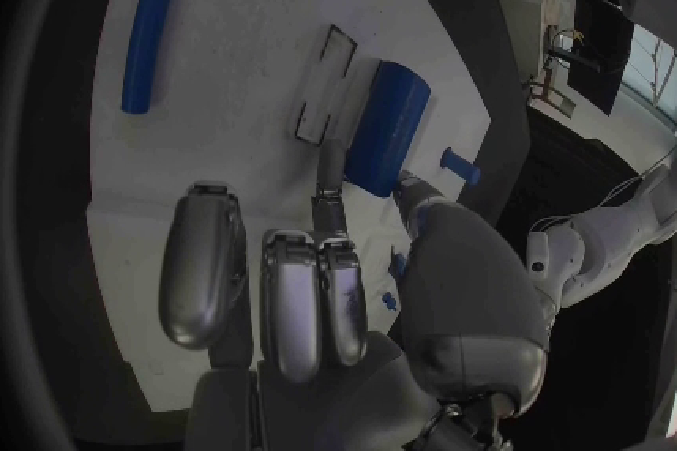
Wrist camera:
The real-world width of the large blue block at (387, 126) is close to 3.4 cm.
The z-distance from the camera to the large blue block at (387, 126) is 11.9 cm.
